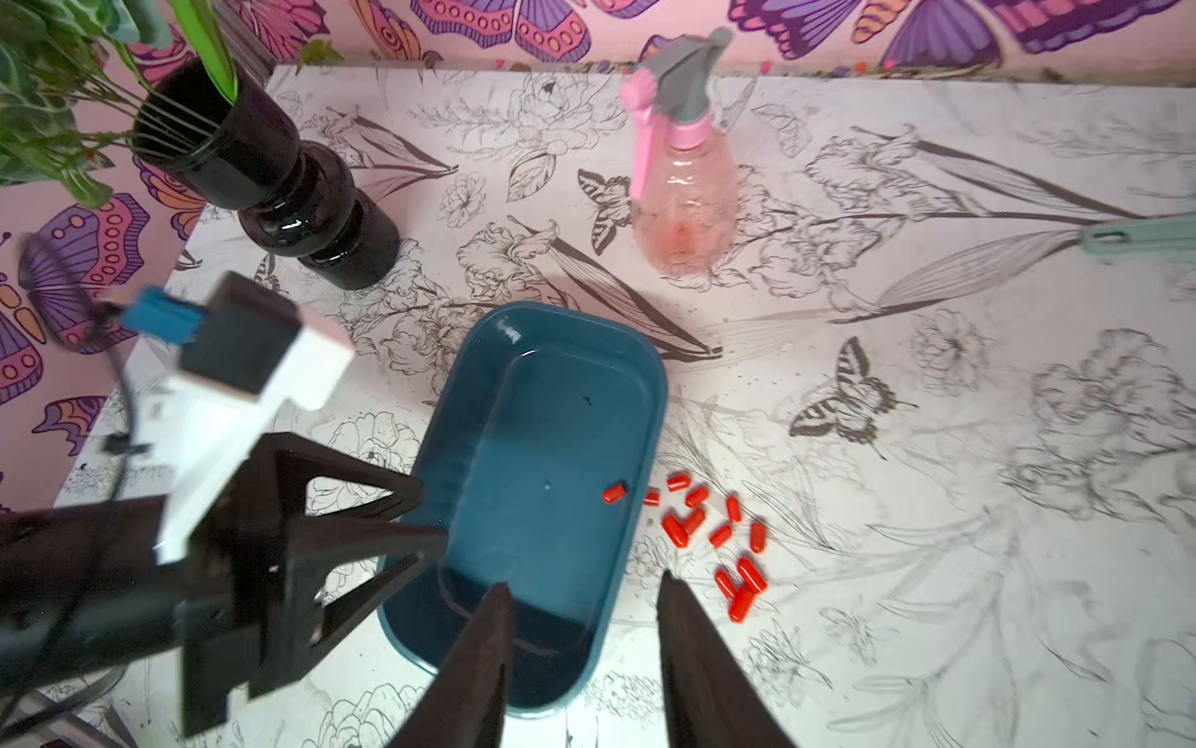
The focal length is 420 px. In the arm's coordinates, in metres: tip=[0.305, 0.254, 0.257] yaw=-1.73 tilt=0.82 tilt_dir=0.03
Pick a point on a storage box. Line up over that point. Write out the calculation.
Storage box: pixel (537, 440)
Going straight down, the gripper lands at: (654, 550)
Offset right in the picture ≈ -0.096 m
Offset up in the picture ≈ 0.082 m
Picture right, in the arm's axes = (cos(yaw), sin(yaw)) = (cos(-1.73), sin(-1.73)) = (-0.159, -0.987)
Picture up, in the arm's axes = (-sin(yaw), cos(yaw)) = (0.987, -0.159)
Move = offset right × picture right + offset up × picture up = -0.096 × (-0.159, -0.987) + 0.082 × (0.987, -0.159) = (0.096, 0.082) m
New position = tip + move = (0.305, 0.254) + (0.096, 0.082) = (0.401, 0.336) m
Length of the move = √(0.096² + 0.082²) = 0.126 m
Lined up to begin with (within 0.02 m)? 0.126 ≥ 0.02, so no
